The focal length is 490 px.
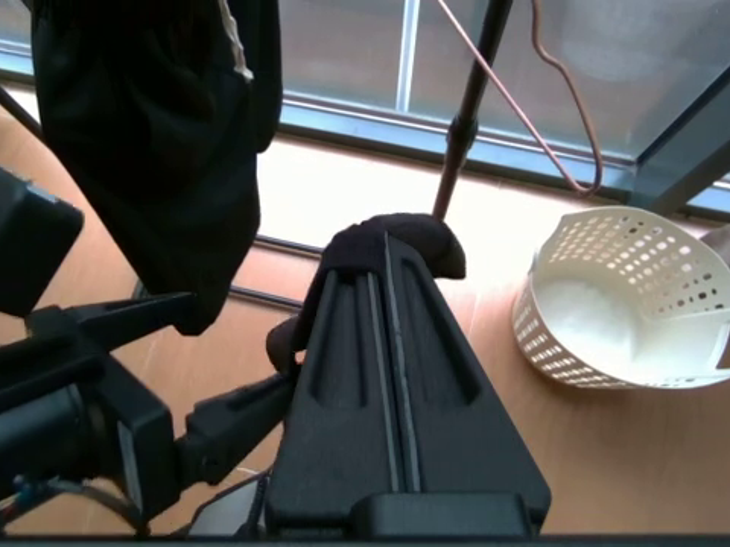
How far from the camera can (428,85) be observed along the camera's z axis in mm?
1321

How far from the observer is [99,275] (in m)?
1.394

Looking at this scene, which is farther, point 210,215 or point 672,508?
point 672,508

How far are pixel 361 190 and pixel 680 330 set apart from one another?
864 millimetres

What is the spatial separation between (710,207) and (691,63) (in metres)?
0.446

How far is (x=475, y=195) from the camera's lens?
1.444m

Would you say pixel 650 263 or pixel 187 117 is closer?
pixel 187 117

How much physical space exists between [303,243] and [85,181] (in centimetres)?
88.4

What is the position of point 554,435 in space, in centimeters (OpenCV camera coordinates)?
(45.2, 38.8, 120.3)

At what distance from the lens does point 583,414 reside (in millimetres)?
1223

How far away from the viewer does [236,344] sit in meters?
1.286

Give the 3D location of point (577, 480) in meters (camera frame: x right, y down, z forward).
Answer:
(0.491, 0.483, 1.167)

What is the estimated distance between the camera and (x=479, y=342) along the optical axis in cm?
127.4

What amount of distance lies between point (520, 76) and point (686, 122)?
38.4 centimetres

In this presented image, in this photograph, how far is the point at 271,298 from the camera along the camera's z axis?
1328 mm

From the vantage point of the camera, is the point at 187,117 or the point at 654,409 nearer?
the point at 187,117

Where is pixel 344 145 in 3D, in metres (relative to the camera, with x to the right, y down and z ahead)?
(-0.065, -0.395, 1.511)

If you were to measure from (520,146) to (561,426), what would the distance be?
2.502 feet

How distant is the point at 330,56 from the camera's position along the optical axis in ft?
4.250

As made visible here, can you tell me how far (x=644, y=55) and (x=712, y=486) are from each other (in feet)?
3.216

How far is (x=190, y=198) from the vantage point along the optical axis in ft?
1.958
